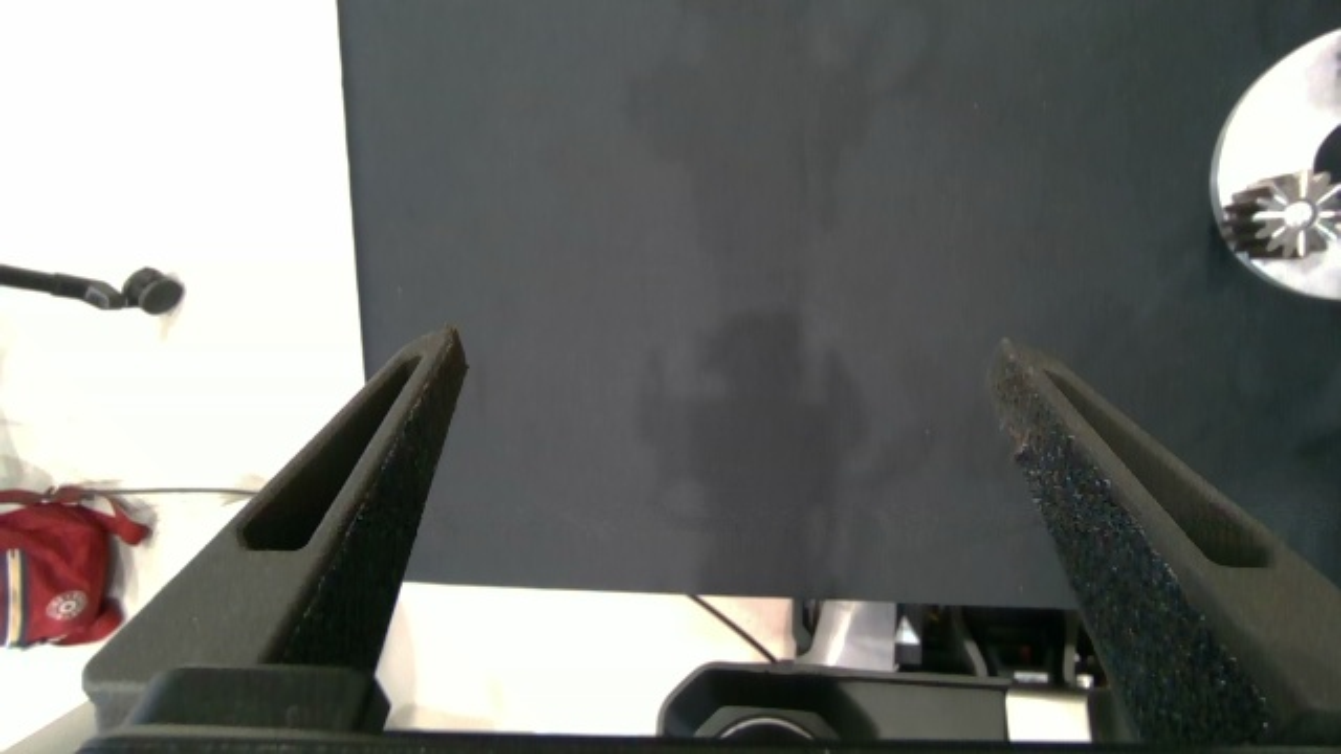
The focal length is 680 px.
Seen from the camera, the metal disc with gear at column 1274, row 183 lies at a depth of 356 mm.
